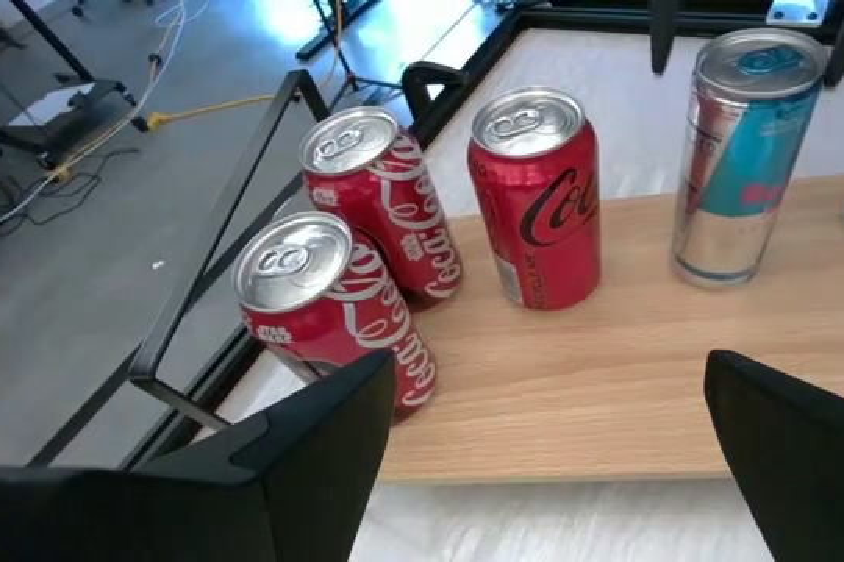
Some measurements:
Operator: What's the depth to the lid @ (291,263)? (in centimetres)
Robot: The lid @ (291,263) sits about 21.6 cm away.
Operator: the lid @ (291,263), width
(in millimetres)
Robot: Approximately 53 mm.
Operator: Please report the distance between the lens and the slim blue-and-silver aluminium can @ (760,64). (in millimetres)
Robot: Its depth is about 216 mm.
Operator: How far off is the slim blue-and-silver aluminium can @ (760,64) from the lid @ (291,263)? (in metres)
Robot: 0.219 m
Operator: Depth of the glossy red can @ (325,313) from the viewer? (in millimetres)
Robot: Approximately 203 mm.
